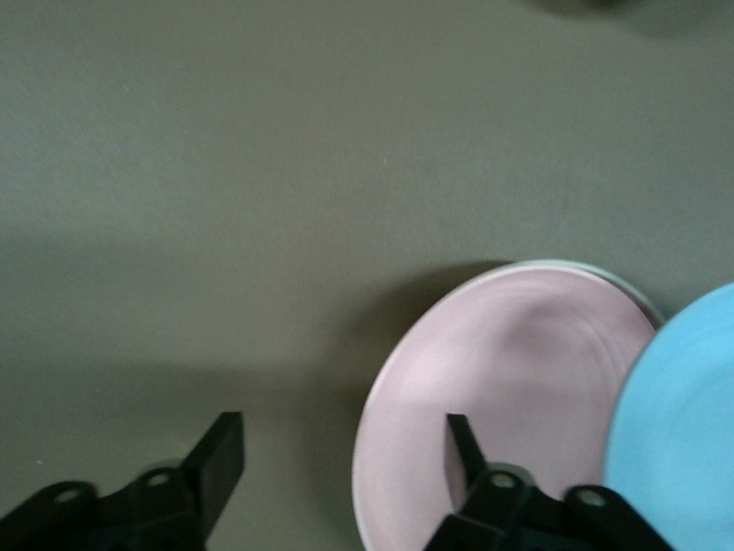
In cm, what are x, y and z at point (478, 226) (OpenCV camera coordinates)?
(6.2, -3.1, 25.5)

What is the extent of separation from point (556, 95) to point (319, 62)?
13.7cm

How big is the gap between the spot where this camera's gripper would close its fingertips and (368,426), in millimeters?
60

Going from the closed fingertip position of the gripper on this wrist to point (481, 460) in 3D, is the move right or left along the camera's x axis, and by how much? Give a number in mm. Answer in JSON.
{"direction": "right", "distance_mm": 41}

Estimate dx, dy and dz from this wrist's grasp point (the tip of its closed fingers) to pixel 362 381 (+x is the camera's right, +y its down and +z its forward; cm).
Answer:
(0.6, -0.5, 8.7)

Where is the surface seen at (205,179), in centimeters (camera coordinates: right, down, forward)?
(-8.5, -5.2, 22.8)

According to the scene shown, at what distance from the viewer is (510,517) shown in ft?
0.319

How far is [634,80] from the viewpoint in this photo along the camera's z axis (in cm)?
26.4

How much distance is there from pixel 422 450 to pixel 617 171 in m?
0.201

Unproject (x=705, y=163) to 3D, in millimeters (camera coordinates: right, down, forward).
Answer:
(210, -73, 275)

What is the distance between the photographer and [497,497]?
0.341ft

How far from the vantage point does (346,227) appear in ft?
0.796

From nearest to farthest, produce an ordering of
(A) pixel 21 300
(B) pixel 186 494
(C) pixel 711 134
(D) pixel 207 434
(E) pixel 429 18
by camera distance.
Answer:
(B) pixel 186 494 < (D) pixel 207 434 < (A) pixel 21 300 < (E) pixel 429 18 < (C) pixel 711 134

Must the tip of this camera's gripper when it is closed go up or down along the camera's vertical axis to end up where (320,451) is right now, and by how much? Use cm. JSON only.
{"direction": "down", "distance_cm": 3.5}

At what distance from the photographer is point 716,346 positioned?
0.232m

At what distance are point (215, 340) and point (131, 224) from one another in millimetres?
73

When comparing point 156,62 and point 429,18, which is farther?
point 429,18

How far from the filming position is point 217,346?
9.32 inches

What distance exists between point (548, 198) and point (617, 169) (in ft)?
0.159

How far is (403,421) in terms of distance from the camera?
23.8 centimetres

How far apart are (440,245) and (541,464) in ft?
0.465

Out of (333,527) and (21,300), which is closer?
(21,300)

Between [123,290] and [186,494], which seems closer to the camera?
[186,494]

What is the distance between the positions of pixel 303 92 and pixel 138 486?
0.641ft

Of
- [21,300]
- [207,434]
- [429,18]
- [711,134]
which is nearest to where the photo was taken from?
[207,434]

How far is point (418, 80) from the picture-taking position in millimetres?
242

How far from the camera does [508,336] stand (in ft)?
0.812
